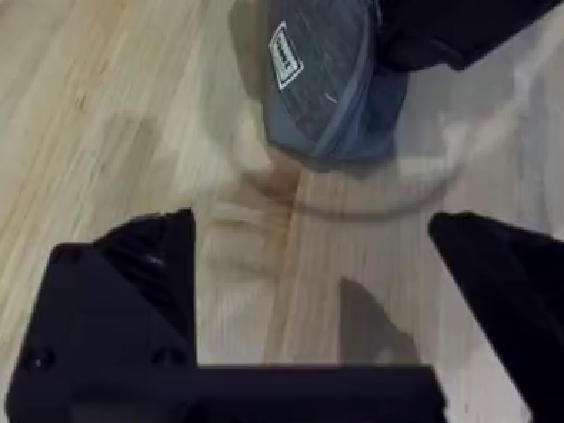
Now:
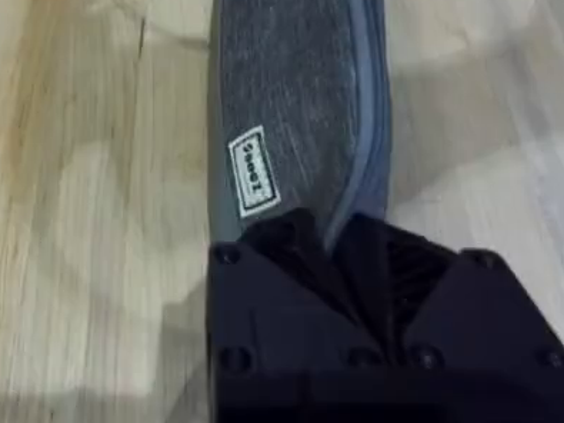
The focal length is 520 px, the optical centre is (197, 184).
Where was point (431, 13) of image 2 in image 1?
out of view
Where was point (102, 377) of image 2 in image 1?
[140, 157]
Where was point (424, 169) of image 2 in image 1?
[420, 91]
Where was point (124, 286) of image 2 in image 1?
[170, 109]
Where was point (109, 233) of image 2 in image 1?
[168, 75]
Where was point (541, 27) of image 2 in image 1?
[560, 17]
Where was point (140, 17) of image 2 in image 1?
out of view
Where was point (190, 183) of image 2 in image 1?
[235, 58]
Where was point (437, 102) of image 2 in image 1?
hidden
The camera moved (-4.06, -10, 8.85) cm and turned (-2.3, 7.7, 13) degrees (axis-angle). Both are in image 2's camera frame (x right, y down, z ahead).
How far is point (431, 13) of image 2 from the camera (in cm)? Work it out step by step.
In image 1: out of view, so can't triangulate
Depth ≈ 34.7 cm
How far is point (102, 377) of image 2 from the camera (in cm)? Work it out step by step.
In image 1: (140, 157)
Lens distortion: small
Without the rotation = (140, 157) rotated by (2.3, -7.7, -13) degrees = (61, 157)
Shift in y = 157 - 377 = -220 px
Pixels from centre = 157 - 184 = -27 px
Depth = (focal length · move down - pixels from centre · move ahead) / shift = (520 · (-10) - (-27) · 8.85) / (-220) = (-5200 - (-238.95)) / (-220) = -4961.05 / (-220) = 22.6 cm
